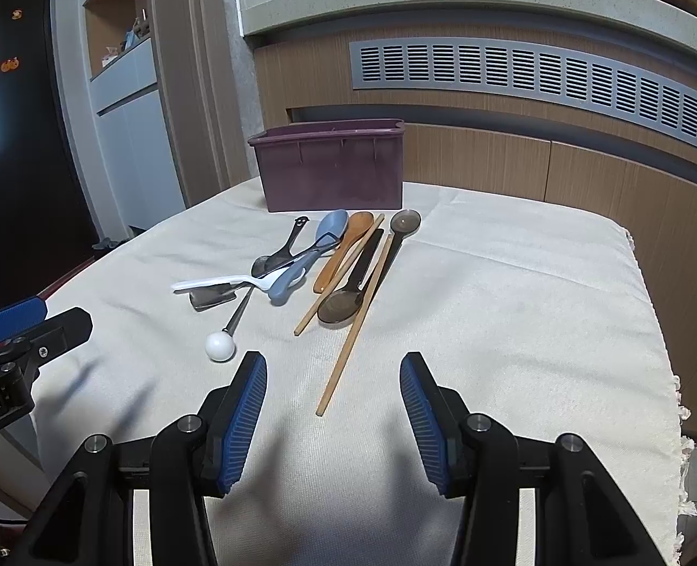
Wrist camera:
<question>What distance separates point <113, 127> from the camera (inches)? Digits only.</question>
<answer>45.0</answer>
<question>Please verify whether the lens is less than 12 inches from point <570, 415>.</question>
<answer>yes</answer>
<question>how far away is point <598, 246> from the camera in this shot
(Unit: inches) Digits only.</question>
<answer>12.1</answer>
